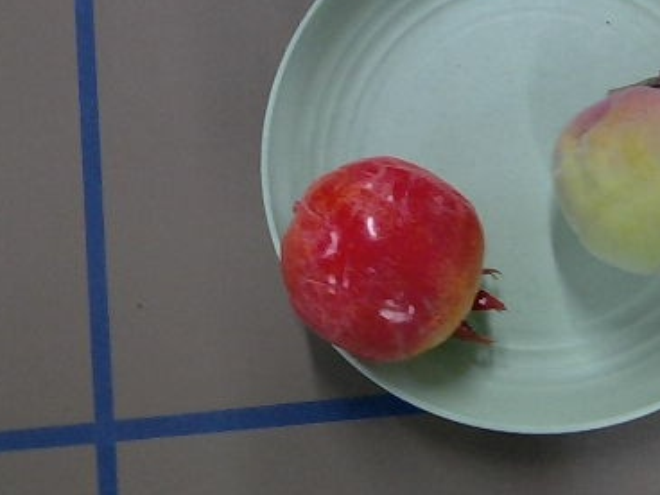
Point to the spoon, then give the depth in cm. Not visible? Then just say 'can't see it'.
can't see it

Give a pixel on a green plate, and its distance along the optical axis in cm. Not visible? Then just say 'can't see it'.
<506, 11>, 36 cm

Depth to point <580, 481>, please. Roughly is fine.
36 cm

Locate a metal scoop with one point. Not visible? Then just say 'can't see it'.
can't see it

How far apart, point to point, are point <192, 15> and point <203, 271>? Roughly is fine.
13 cm

